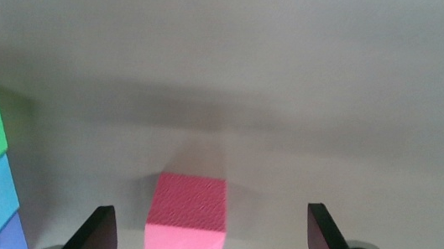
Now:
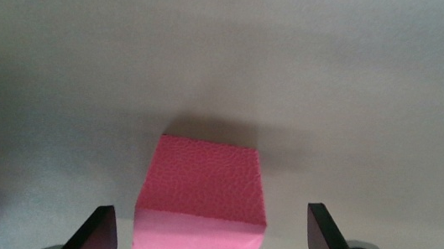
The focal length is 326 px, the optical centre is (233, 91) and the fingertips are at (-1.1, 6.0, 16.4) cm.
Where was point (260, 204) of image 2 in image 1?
[224, 219]
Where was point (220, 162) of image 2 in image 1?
[200, 190]
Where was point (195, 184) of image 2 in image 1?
[183, 207]
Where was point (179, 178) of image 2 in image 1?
[173, 203]
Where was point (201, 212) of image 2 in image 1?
[186, 225]
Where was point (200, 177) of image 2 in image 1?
[186, 201]
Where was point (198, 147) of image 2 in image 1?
[186, 181]
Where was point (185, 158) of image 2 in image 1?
[177, 188]
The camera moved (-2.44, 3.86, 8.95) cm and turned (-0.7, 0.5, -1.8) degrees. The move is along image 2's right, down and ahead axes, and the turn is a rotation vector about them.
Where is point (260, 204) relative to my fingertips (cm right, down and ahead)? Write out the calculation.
Match in image 1: (224, 219)
Lens distortion: small
Corrected for the turn = (224, 219) rotated by (0.7, -0.5, 1.8) degrees = (217, 214)
Disparity in x = 217 − 260 = -43 px
Pixels from centre = 217 − 233 = -16 px
Depth = (focal length × move right − pixels from centre × move ahead) / disparity = (326 × (-2.44) − (-16) × 8.95) / (-43) = (-795.44 − (-143.2)) / (-43) = -652.24 / (-43) = 15.2 cm
Right of the camera = (x − centre x) × depth / focal length = (260 − 233) × 15.2 / 326 = 1.3 cm
Down from the camera = (y − centre y) × depth / focal length = (204 − 91) × 15.2 / 326 = 5.3 cm
Offset = (right, down, depth) − fingertips = (1.3, 5.3, 15.2) − (-1.1, 6.0, 16.4) = (2.4, -0.7, -1.2) cm
Between the fingers? maybe
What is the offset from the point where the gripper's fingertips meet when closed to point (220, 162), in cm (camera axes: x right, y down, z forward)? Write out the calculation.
Match in image 1: (200, 190)
Lens distortion: small
Corrected for the turn = (200, 190) rotated by (0.7, -0.5, 1.8) degrees = (194, 185)
Disparity in x = 194 − 220 = -26 px
Pixels from centre = 194 − 233 = -39 px
Depth = (focal length × move right − pixels from centre × move ahead) / disparity = (326 × (-2.44) − (-39) × 8.95) / (-26) = (-795.44 − (-349.05)) / (-26) = -446.39 / (-26) = 17.2 cm
Right of the camera = (x − centre x) × depth / focal length = (220 − 233) × 17.2 / 326 = -0.7 cm
Down from the camera = (y − centre y) × depth / focal length = (162 − 91) × 17.2 / 326 = 3.7 cm
Offset = (right, down, depth) − fingertips = (-0.7, 3.7, 17.2) − (-1.1, 6.0, 16.4) = (0.4, -2.3, 0.8) cm
Between the fingers? no
